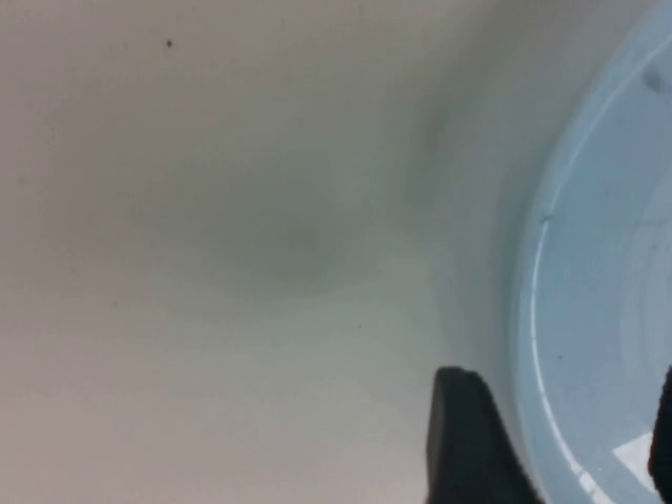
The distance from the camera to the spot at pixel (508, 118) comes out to 0.166 meters.
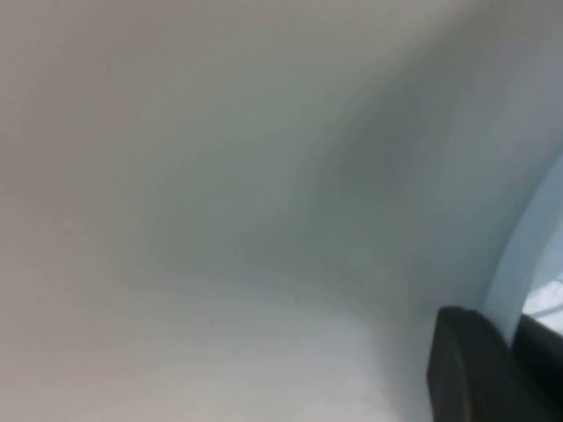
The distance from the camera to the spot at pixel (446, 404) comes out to 0.105 meters.
